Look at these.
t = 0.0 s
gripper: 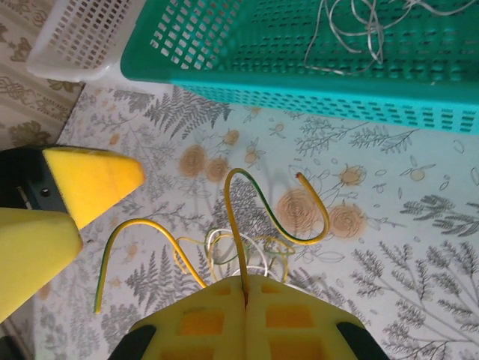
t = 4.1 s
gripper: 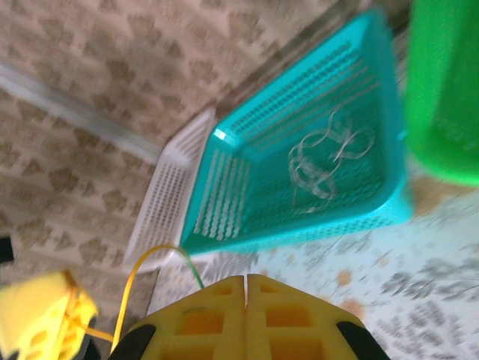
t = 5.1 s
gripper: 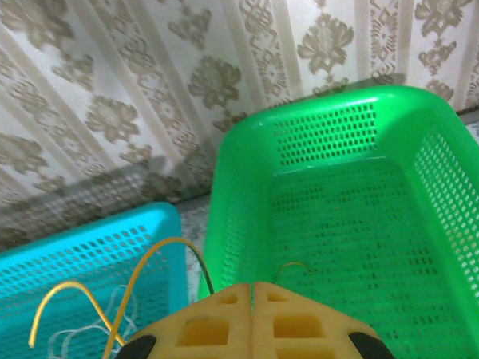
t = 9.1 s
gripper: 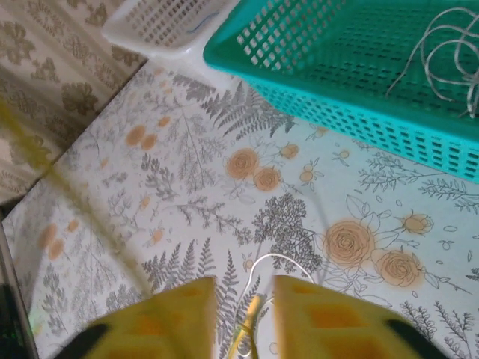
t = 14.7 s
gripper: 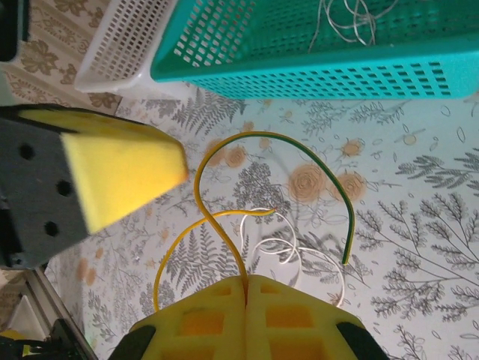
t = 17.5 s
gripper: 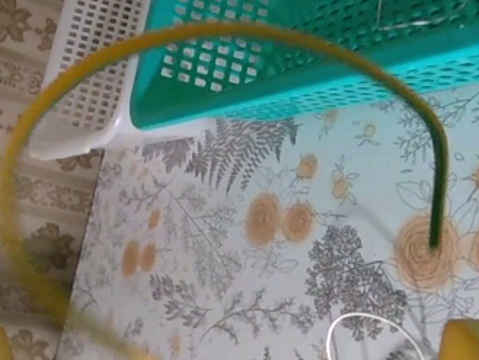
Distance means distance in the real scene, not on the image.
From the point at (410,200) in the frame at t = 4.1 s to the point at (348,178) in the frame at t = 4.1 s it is 4 inches.
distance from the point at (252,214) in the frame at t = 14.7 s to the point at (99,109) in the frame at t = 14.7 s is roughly 21 inches
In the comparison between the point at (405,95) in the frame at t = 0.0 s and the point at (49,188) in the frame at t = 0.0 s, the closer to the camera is the point at (405,95) in the frame at t = 0.0 s.
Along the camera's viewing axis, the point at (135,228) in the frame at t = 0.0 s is 14 inches out.
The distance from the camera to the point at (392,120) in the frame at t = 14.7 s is 10 inches.
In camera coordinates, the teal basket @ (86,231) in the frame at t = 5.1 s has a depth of 14 inches.
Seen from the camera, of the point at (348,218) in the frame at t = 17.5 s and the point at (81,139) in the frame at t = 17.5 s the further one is the point at (81,139) in the frame at t = 17.5 s.
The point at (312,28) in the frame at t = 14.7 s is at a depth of 14 inches.
